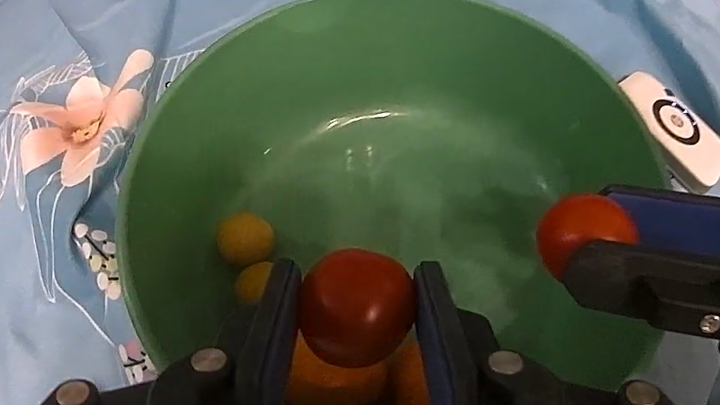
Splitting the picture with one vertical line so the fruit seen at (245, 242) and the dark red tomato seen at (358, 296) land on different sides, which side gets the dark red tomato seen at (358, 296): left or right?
right
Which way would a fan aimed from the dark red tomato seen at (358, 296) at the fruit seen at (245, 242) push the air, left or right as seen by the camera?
left
